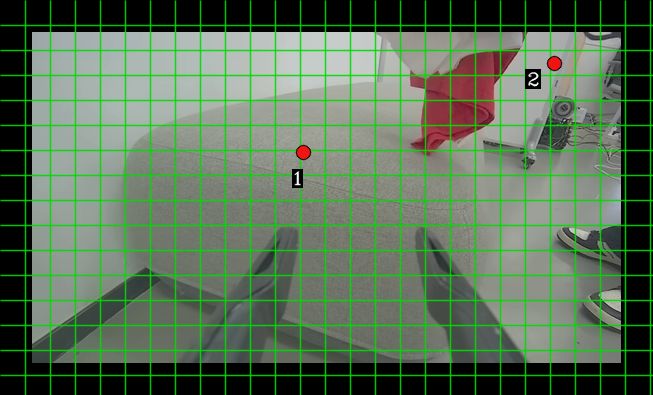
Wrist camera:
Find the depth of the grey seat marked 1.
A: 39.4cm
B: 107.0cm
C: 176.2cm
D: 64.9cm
A: 39.4cm
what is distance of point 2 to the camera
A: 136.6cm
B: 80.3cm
A: 136.6cm
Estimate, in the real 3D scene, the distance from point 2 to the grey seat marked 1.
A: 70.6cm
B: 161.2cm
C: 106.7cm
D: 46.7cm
B: 161.2cm
